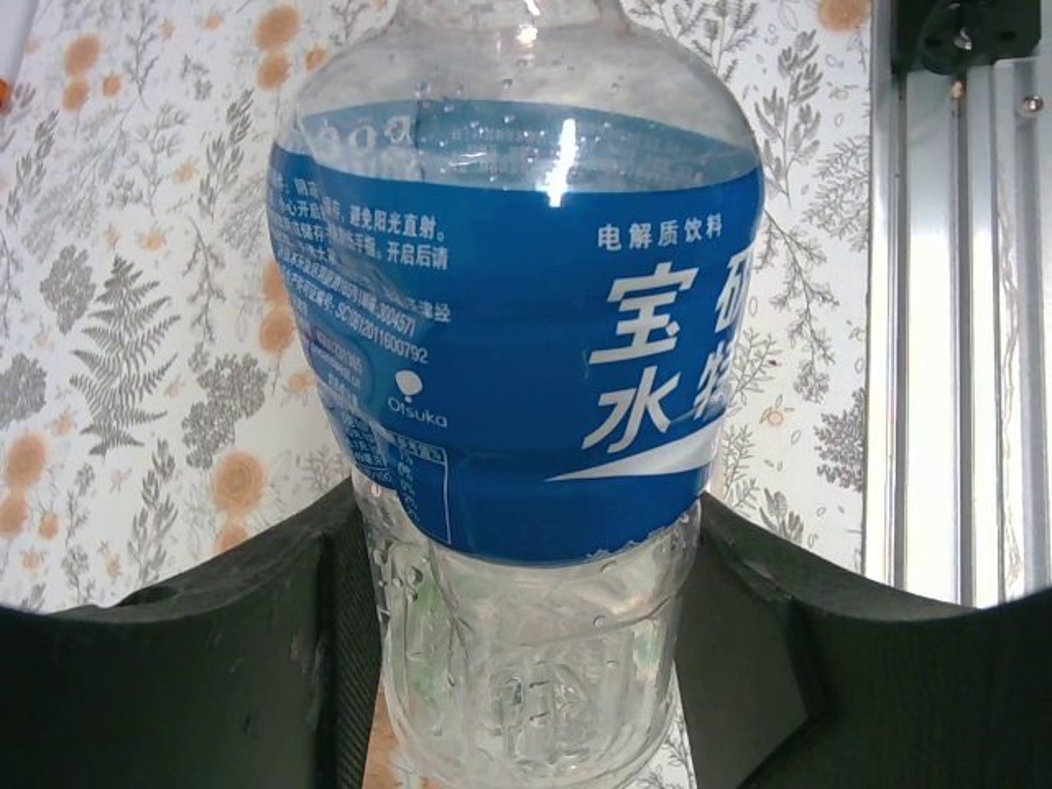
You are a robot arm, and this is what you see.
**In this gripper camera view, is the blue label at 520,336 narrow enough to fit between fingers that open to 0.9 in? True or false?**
False.

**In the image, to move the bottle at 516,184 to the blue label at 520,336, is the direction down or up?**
Down.

